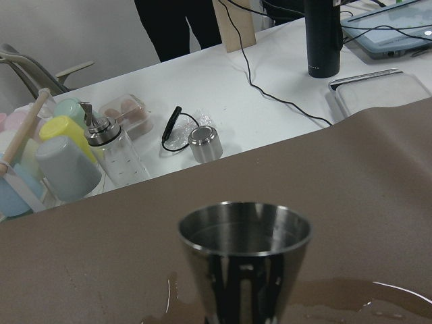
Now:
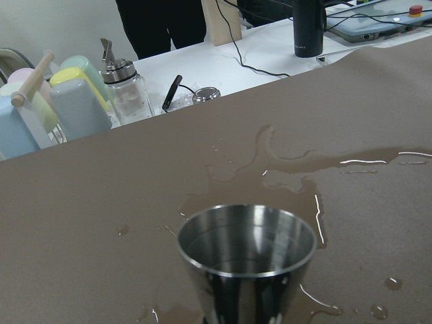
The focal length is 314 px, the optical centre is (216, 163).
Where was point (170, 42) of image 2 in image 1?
[189, 33]
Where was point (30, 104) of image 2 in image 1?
[13, 170]
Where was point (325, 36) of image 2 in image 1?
[345, 48]
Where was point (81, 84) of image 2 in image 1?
[66, 145]
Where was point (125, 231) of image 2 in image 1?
out of view
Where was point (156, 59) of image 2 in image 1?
[165, 67]
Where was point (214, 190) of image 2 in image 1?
[173, 313]
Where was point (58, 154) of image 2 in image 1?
[41, 225]
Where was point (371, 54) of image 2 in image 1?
[375, 120]
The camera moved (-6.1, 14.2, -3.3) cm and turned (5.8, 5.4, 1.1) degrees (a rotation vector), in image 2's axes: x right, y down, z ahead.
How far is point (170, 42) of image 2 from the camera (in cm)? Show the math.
Match in image 1: (189, 33)
Lens distortion: small
Corrected for the turn = (189, 33) rotated by (-5.8, -5.4, -1.1) degrees = (158, 68)
Disparity in y = 68 - 42 = 26 px
Pixels from centre = 68 - 163 = -95 px
Depth = (focal length * move down - pixels from centre * move ahead) / disparity = (314 * 14.2 - (-95) * (-3.3)) / 26 = (4458.8 - 313.5) / 26 = 4145.3 / 26 = 159.4 cm
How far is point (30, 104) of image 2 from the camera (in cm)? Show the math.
Match in image 1: (13, 170)
Lens distortion: small
Corrected for the turn = (13, 170) rotated by (-5.8, -5.4, -1.1) degrees = (-33, 208)
Disparity in y = 208 - 104 = 104 px
Pixels from centre = 208 - 163 = 45 px
Depth = (focal length * move down - pixels from centre * move ahead) / disparity = (314 * 14.2 - 45 * (-3.3)) / 104 = (4458.8 - (-148.5)) / 104 = 4607.3 / 104 = 44.3 cm
